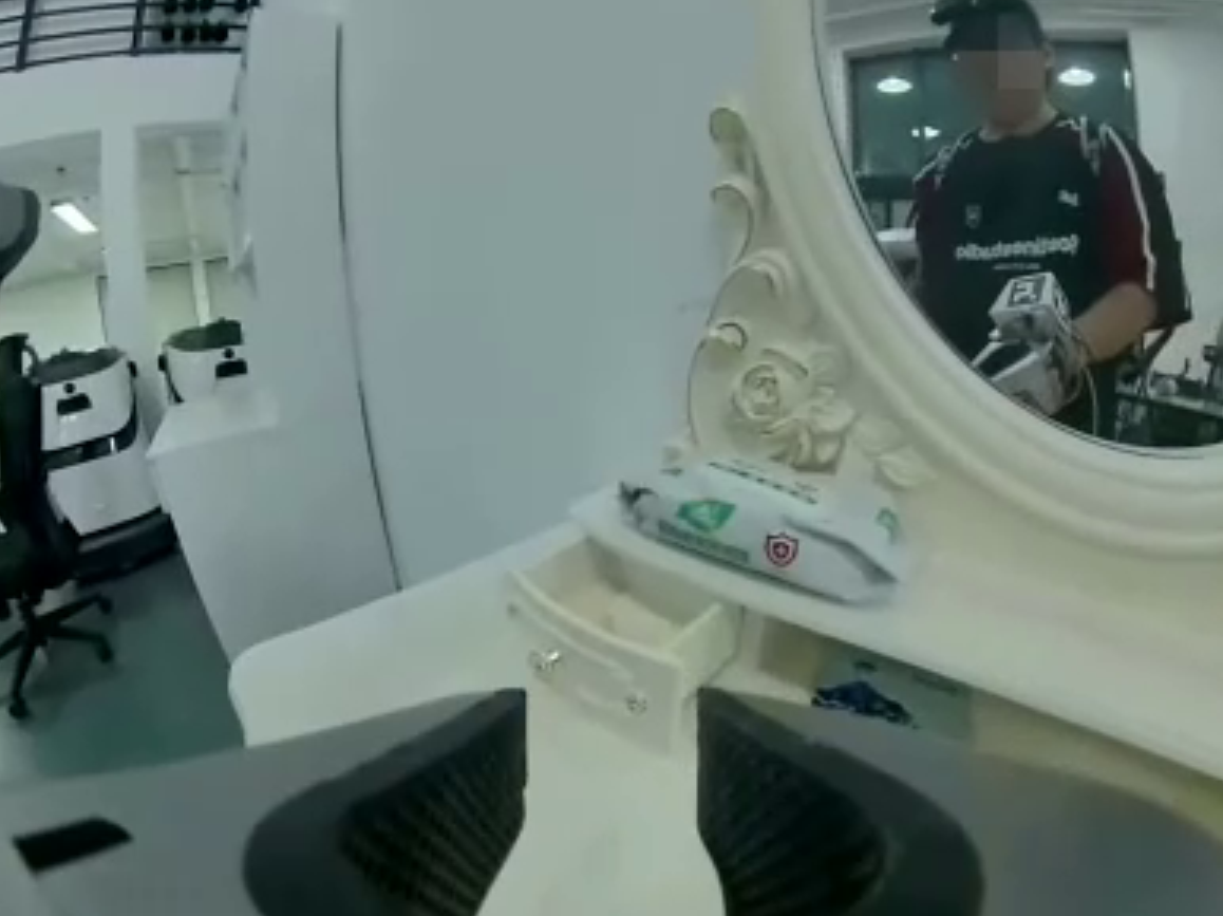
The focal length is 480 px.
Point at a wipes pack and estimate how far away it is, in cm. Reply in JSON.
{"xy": [758, 527], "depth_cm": 26.9}
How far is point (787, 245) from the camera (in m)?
0.324
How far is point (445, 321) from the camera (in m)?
0.835
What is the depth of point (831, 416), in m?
0.339
